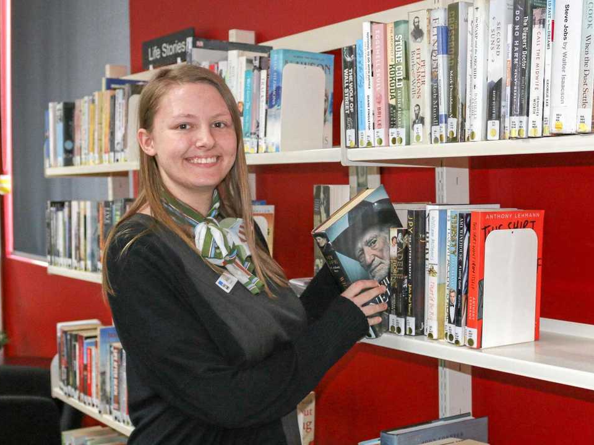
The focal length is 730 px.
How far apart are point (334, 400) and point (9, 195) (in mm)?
3443

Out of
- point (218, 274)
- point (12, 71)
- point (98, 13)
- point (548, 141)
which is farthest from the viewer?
point (12, 71)

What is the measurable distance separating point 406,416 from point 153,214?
1022 millimetres

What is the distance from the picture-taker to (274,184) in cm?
260

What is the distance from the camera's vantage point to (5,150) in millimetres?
4993

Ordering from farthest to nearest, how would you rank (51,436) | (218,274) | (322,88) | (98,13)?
(98,13) > (51,436) > (322,88) > (218,274)

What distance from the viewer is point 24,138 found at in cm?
474

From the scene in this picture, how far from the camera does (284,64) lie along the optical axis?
1.91 meters

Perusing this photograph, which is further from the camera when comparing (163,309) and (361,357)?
(361,357)

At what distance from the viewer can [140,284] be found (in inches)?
54.9

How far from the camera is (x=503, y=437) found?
1.84m

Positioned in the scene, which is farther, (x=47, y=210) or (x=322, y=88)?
(x=47, y=210)

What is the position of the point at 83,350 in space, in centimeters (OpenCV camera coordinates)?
(-85, 51, 293)

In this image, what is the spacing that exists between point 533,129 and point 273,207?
1.13 meters

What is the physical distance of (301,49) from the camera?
7.63ft

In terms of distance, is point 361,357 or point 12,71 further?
point 12,71

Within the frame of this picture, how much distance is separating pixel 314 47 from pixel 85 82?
2.16m

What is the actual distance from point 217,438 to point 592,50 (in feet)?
3.37

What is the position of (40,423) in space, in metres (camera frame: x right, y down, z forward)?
(-0.93, 0.73, 2.66)

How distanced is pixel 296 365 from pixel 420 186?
2.64 ft

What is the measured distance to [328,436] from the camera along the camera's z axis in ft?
7.95

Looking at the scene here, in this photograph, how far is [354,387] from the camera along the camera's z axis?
231cm

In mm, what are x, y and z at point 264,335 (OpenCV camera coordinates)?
(-68, 240, 1539)
